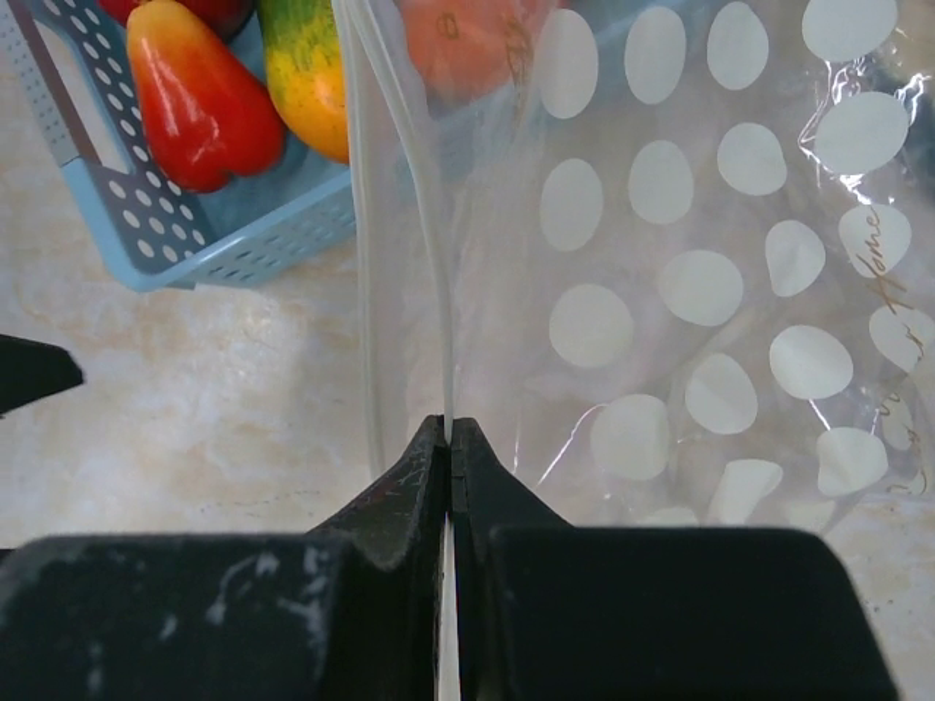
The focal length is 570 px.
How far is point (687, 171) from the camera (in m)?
0.285
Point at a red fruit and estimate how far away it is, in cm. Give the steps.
Pixel: (212, 124)
Opposite edges: (142, 116), (245, 67)
Size in the image = sqrt((245 - 142)^2 + (116 - 67)^2) = 114 px
Physical size: about 5.2 cm
Distance = focal length * physical size / size in the image = 570 * 5.2 / 114 = 26.0 cm
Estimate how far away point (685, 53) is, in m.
0.271
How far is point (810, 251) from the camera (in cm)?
27.6
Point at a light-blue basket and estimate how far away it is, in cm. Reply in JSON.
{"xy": [164, 237], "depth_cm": 26.2}
